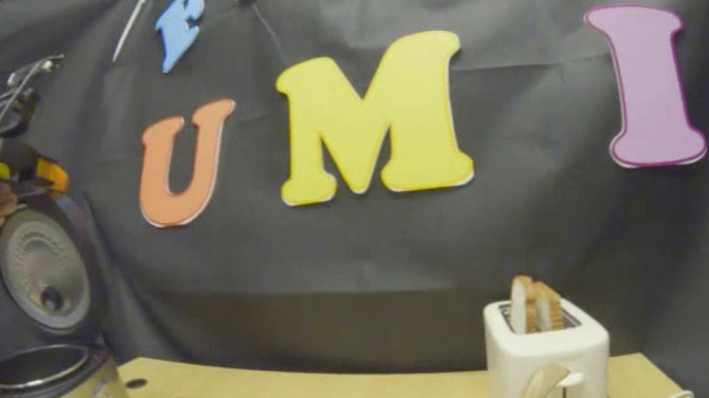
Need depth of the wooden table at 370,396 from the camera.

About 0.580 m

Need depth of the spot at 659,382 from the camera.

About 0.405 m

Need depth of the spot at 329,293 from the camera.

About 0.690 m

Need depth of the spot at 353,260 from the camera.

About 0.676 m

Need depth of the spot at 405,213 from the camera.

About 0.640 m

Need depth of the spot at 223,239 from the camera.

About 0.803 m

